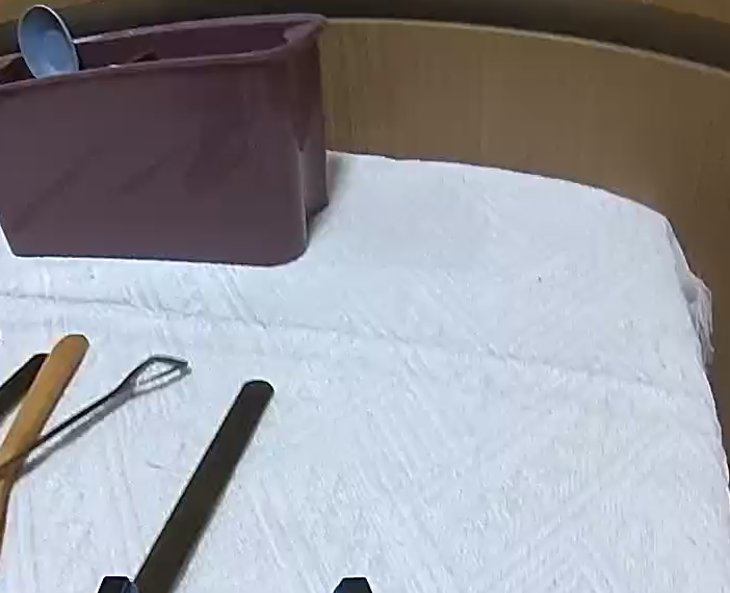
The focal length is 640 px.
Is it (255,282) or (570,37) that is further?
(570,37)

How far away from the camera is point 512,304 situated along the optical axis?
10.95 inches

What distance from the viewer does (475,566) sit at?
0.174 metres

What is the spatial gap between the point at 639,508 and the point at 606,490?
0.042 ft

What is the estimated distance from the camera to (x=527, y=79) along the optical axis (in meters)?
0.356

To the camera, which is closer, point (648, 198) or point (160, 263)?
point (160, 263)

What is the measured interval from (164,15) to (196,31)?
97mm

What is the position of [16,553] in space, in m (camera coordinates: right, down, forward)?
(-0.112, 0.081, 0.172)

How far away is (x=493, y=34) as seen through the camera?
1.136ft

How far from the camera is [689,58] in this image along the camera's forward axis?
324 mm

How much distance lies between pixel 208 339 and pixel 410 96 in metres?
0.209

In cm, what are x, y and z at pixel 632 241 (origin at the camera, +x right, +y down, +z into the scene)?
(14.5, -3.4, 32.6)

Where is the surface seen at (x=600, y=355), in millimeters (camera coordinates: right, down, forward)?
(97, 20, 251)

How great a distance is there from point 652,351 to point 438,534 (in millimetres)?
132

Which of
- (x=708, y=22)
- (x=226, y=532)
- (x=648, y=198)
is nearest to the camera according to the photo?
(x=226, y=532)

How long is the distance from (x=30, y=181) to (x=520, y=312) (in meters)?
0.248

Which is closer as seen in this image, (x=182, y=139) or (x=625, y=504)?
(x=625, y=504)

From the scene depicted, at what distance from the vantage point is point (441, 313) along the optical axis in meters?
0.273

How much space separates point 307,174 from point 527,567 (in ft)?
0.682

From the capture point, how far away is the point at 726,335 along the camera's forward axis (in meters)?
0.401

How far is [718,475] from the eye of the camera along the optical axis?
20.0 cm

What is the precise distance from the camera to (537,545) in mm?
180

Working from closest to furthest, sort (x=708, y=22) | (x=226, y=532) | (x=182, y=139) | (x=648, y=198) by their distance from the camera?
(x=226, y=532) → (x=182, y=139) → (x=708, y=22) → (x=648, y=198)
